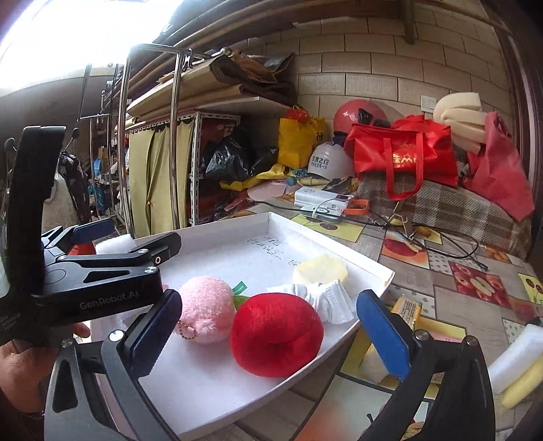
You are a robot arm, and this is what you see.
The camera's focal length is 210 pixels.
### How far does point (374, 317) lie from the point of view of this shot? Report lengths in centimetres. Number only.
8.7

### How far does point (201, 329) lie from the point of view of this shot? Report lengths in centimetres. Number only.
14.5

### How far does point (183, 280) lie from the point of view of this shot? Report lengths in centimetres. Number only.
24.3

### How far does point (311, 146) lie from the point of view of this shot? Report lengths in centimetres. Number only.
83.2

### How far does point (338, 325) lie from the point of view of this shot? Report lengths in centimetres. Number only.
19.3

